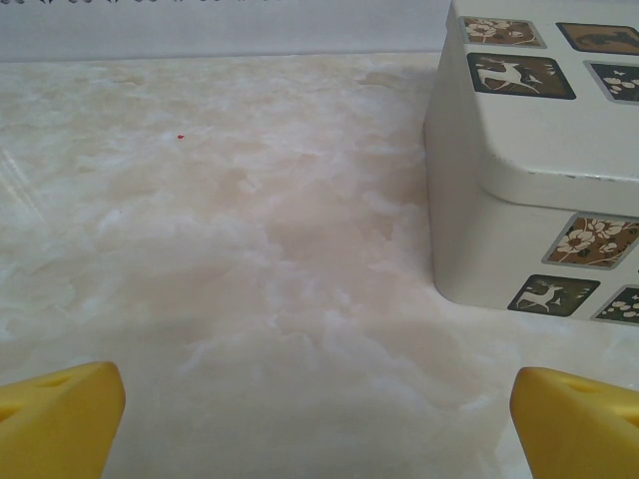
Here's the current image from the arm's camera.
Would the gripper have to move left or right to meet the box lid? -> right
How far to go forward till I'm level with the box lid in mm? A rough figure will do. -> 63 mm
How far ahead along the tool axis is the white box @ <533, 137> from the TCP in mm? A rough figure will do. -> 71 mm
Along the gripper frame's vertical axis, how far is the box lid from where the gripper points in mm? A rough figure will do. -> up 42 mm
teleop check: sideways distance from claw to the white box @ <533, 137> in mm? A rough figure will do. -> right 76 mm
